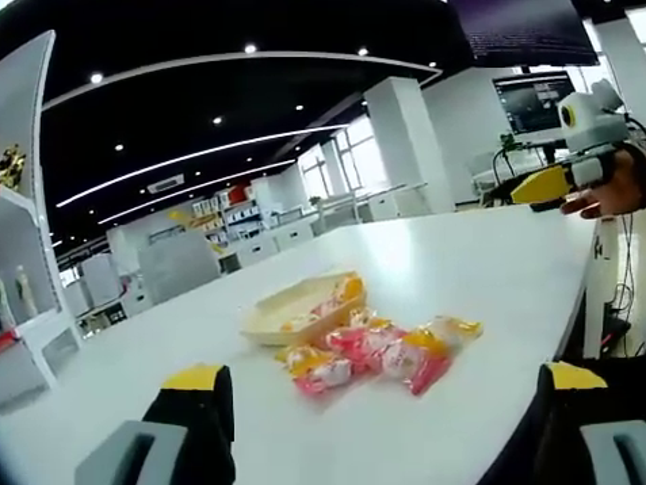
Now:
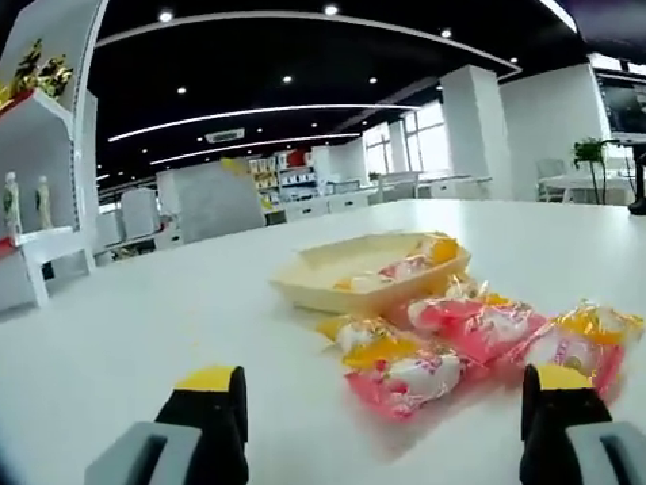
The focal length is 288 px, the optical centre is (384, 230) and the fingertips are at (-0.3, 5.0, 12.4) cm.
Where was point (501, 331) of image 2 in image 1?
[373, 345]
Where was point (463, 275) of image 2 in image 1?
[362, 307]
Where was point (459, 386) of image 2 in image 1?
[352, 376]
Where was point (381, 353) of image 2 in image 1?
[309, 364]
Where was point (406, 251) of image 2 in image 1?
[332, 289]
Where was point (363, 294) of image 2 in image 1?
[297, 332]
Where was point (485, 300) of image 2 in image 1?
[370, 324]
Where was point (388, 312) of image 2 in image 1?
[314, 340]
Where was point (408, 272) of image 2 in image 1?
[327, 310]
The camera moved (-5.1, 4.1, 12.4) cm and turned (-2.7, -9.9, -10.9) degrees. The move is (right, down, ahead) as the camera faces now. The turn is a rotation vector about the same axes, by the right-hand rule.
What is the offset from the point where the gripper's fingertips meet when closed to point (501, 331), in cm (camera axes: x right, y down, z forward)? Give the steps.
Same point in image 1: (373, 345)
Lens distortion: too large to triangulate
Depth by eye ≈ 14.6 cm
Right of the camera ≈ 6.6 cm
Down from the camera ≈ 5.7 cm
From the fingertips = (right, down, depth) − fingertips = (6.6, 5.7, 14.6) − (-0.3, 5.0, 12.4) = (6.9, 0.7, 2.2) cm
Would closing now pinch that exact spot? no
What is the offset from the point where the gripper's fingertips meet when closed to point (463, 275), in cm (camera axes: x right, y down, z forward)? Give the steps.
Same point in image 1: (362, 307)
Lens distortion: too large to triangulate
Depth by eye ≈ 23.7 cm
Right of the camera ≈ 6.7 cm
Down from the camera ≈ 3.8 cm
From the fingertips = (right, down, depth) − fingertips = (6.7, 3.8, 23.7) − (-0.3, 5.0, 12.4) = (7.0, -1.2, 11.3) cm
Would closing now pinch that exact spot? no
